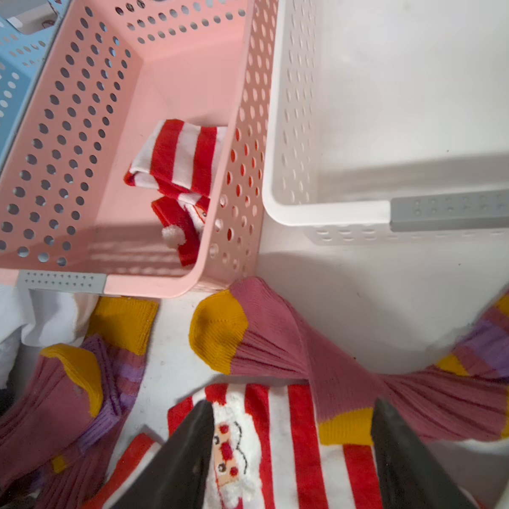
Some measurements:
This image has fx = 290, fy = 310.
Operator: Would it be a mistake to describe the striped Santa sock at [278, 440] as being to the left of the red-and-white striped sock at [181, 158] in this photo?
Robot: yes
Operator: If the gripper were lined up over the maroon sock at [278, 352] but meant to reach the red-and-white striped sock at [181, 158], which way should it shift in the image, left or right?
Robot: left
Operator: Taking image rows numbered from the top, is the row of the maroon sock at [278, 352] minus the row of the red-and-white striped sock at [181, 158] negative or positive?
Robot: positive
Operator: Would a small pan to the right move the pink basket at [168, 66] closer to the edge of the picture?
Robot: yes
